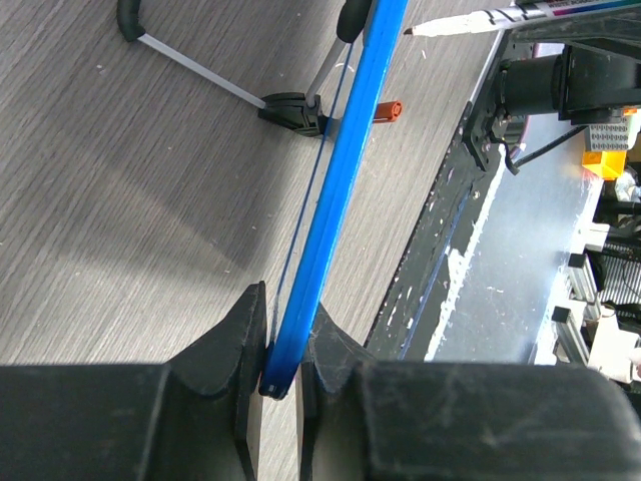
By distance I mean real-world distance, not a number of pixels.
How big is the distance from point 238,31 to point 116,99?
0.092 meters

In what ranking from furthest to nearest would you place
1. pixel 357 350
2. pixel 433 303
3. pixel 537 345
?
1. pixel 537 345
2. pixel 433 303
3. pixel 357 350

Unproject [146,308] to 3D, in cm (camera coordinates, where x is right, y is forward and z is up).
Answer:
(-9.9, 23.7, -3.8)

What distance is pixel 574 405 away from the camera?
0.113 ft

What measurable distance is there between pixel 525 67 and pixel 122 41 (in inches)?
17.56

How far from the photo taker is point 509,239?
2.043 ft

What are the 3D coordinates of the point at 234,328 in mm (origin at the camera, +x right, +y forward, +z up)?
(-20, 101, -21)

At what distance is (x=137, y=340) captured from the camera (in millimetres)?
236

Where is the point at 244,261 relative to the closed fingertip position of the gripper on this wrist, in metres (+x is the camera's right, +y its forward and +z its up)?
(-0.036, 0.137, 0.005)

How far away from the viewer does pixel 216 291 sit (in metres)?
0.272

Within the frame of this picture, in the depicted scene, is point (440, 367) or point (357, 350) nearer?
point (440, 367)

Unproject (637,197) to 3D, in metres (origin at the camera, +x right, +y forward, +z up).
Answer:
(2.296, 3.326, 0.310)

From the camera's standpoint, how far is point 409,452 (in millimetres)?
31

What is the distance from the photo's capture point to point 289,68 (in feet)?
0.965

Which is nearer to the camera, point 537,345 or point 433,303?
point 433,303

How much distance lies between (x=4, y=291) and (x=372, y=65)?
0.190 metres

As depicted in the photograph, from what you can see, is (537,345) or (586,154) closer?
(537,345)

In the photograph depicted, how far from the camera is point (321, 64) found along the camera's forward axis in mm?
317

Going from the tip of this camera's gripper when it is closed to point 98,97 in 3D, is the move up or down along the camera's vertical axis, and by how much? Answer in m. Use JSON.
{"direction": "up", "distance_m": 0.090}

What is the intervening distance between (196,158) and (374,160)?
6.90 inches

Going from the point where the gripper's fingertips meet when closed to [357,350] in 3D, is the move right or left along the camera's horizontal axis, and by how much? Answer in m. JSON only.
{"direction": "right", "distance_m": 0.023}

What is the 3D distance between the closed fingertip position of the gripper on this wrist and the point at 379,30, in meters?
0.089

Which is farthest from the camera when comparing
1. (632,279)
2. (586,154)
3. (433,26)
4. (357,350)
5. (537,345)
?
(632,279)

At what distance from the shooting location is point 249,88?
27.2 cm

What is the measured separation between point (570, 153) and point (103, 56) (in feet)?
2.617

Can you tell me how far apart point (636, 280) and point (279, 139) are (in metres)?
3.961

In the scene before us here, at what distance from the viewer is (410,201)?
429mm
